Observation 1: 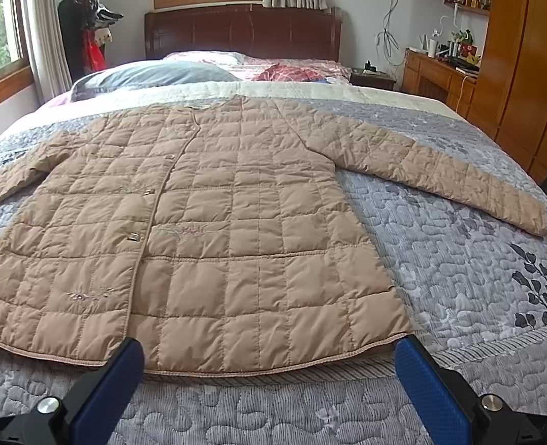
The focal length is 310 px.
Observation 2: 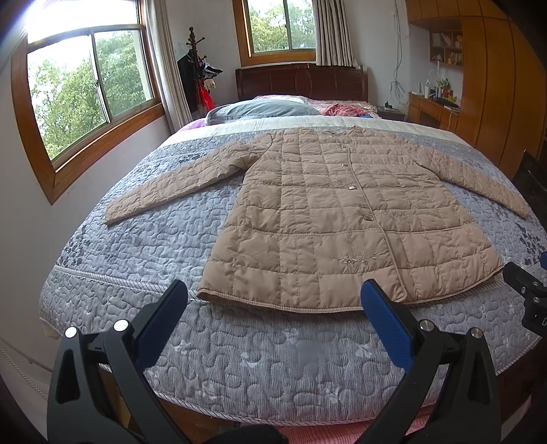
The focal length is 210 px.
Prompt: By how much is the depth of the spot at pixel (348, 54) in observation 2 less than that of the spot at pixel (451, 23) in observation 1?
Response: 15.9 inches

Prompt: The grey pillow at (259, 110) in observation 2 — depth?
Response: about 43.7 inches

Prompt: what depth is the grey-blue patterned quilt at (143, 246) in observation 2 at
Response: about 13.0 inches

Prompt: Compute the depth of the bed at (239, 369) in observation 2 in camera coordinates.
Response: about 6.9 inches

